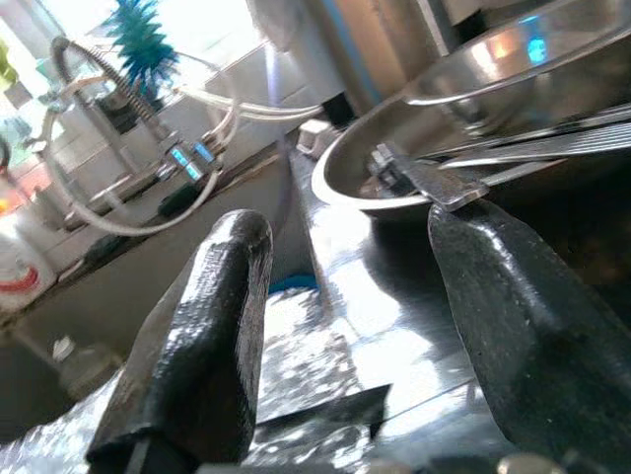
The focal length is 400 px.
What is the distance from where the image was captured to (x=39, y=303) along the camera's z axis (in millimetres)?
581

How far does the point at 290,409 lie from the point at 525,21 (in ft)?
0.74

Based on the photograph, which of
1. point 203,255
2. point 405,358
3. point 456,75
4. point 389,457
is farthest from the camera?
point 456,75

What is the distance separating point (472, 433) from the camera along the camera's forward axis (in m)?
0.10

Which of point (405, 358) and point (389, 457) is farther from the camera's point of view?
point (405, 358)

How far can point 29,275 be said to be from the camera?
0.58 meters

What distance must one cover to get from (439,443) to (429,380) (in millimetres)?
19

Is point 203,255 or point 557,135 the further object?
point 557,135

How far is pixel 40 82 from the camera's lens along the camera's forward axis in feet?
1.60

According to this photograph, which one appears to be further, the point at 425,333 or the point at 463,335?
the point at 425,333

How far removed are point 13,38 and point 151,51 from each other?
0.39 m

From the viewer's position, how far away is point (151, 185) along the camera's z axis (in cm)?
54.5

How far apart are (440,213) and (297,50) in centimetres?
36.9

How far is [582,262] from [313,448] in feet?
0.32

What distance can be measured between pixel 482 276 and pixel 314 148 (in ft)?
1.02

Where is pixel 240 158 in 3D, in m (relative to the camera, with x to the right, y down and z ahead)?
(-0.107, -0.106, 0.568)

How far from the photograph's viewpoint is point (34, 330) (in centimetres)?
59.2

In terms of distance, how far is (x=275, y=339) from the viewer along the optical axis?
13.6cm

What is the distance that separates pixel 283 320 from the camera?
0.465 ft

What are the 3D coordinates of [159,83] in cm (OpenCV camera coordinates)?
(-15.2, -14.6, 38.5)

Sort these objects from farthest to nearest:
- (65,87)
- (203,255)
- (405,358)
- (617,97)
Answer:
(65,87) → (617,97) → (405,358) → (203,255)

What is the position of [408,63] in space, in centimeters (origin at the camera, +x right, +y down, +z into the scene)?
(7.6, -13.6, 31.6)

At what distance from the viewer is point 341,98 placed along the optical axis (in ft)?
1.39
